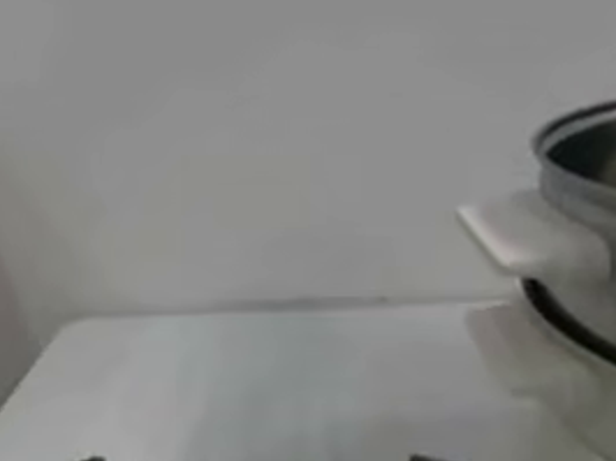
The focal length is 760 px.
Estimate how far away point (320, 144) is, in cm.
69.9
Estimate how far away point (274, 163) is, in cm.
71.2
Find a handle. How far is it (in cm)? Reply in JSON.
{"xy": [529, 239], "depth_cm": 32.8}
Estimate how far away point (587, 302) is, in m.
0.327
